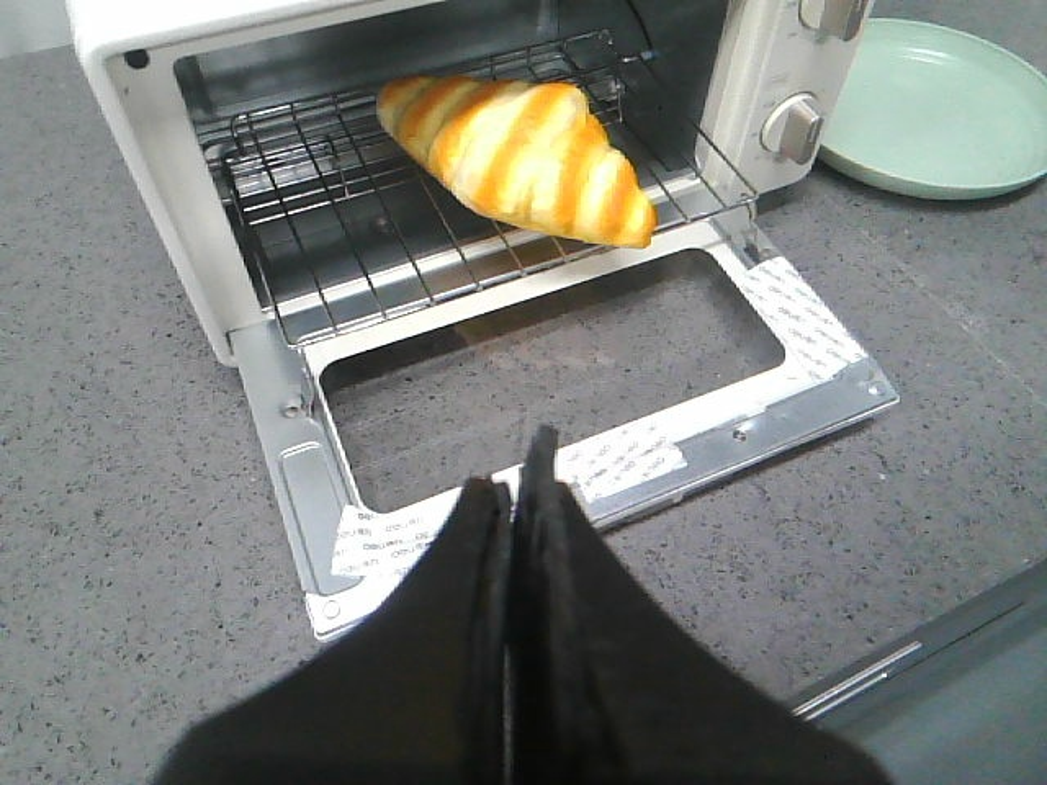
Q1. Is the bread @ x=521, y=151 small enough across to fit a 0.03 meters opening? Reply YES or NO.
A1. NO

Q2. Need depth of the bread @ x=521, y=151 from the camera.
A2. I'd estimate 0.366 meters.

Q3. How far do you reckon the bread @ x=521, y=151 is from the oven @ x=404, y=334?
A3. I get 0.107 meters.

